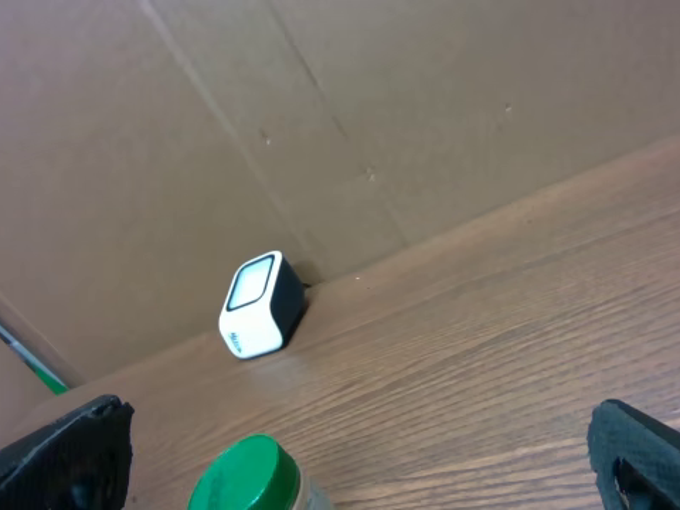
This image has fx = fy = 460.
**Question:** In the gripper's own coordinates, how far up or down is the round green lid from its approach axis?
(A) down 163 millimeters
(B) up 163 millimeters
**Answer:** (A) down 163 millimeters

**Question:** Is the round green lid to the gripper's left or to its right?
(A) left
(B) right
**Answer:** (A) left

**Question:** Advance the TCP 200 millimeters along its approach direction: would it remain short of the round green lid?
(A) Yes
(B) No
**Answer:** (B) No

